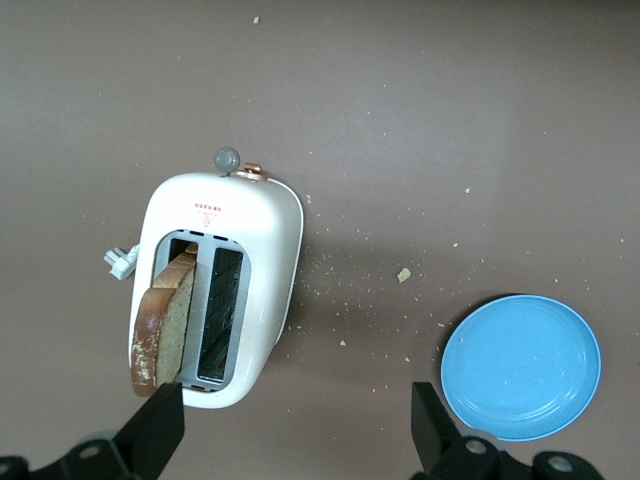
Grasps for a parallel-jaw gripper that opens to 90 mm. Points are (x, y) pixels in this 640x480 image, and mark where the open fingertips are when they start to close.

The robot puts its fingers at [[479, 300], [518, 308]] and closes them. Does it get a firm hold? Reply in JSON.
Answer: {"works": false, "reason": "too_narrow"}

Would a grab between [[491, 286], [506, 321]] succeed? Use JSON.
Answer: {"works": true}

